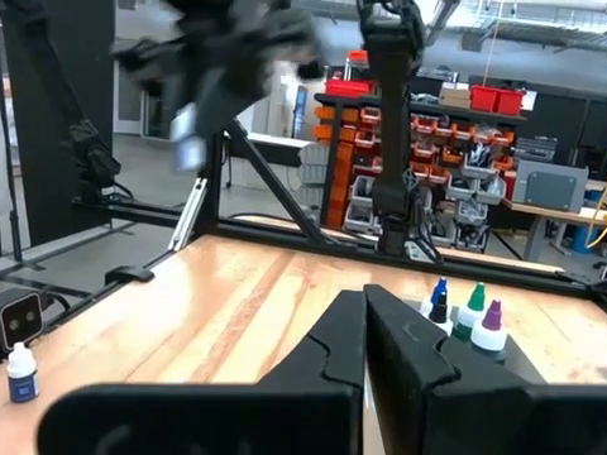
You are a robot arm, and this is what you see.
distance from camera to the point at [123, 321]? 46.8 centimeters
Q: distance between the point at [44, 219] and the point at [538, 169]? 288.4 centimeters
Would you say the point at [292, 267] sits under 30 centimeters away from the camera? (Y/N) N
